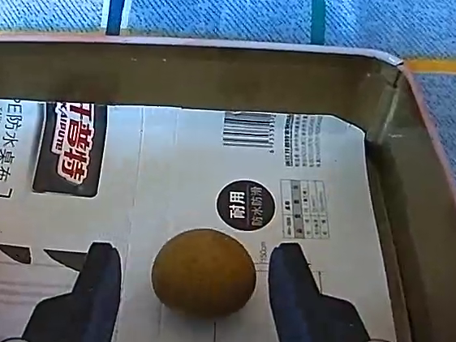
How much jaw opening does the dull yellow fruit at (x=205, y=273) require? The width across the dull yellow fruit at (x=205, y=273) works out to 0.027 metres.
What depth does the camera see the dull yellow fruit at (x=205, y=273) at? Along the camera's viewing axis, the dull yellow fruit at (x=205, y=273) is 0.123 metres out.
